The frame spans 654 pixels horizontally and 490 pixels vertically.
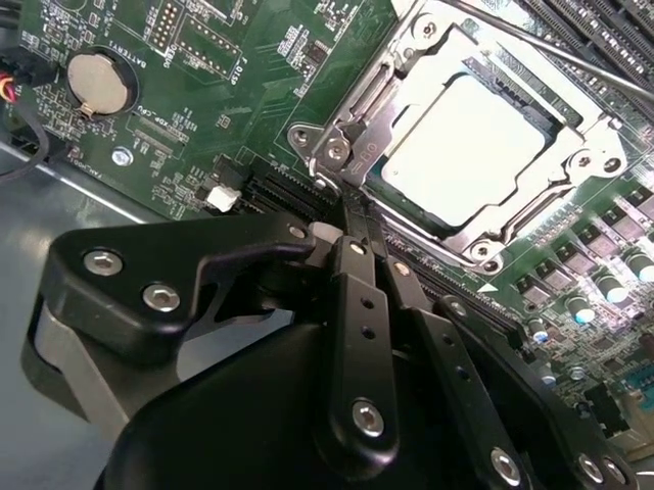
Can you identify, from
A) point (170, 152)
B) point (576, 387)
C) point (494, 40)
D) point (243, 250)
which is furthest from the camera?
point (576, 387)

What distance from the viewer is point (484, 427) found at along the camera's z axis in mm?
71

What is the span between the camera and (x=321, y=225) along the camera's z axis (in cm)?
13.1

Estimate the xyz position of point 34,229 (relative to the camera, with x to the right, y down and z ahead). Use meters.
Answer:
(-0.101, -0.005, 0.139)

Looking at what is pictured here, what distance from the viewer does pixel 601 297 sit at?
6.78 inches

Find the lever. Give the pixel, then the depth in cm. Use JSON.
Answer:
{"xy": [558, 49], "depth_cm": 12.1}

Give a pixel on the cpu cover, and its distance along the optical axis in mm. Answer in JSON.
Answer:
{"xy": [409, 77], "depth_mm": 124}

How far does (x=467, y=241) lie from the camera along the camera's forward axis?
15.5 centimetres

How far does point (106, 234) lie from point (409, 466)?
68mm

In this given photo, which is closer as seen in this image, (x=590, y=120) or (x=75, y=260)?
(x=75, y=260)

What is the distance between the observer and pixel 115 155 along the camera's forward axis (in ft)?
0.498

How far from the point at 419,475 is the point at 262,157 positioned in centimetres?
11.6

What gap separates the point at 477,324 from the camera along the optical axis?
114 millimetres

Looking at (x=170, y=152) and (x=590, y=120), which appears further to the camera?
(x=170, y=152)

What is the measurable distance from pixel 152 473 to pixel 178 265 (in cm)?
3.9

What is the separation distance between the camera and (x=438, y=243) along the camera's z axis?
16.0cm

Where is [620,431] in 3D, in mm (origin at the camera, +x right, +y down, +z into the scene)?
(136, 87, 184)

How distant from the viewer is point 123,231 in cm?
8.0

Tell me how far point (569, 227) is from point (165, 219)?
16.2cm
